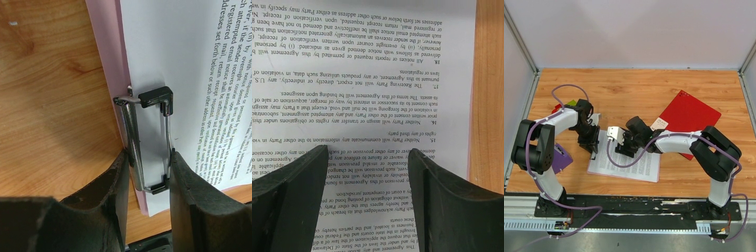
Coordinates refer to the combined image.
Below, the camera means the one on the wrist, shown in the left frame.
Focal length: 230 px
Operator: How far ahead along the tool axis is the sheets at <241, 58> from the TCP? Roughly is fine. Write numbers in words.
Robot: two centimetres
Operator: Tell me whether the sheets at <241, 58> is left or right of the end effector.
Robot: right
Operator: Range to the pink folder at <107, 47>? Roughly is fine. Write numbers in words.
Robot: nine centimetres
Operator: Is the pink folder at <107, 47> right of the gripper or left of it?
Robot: left
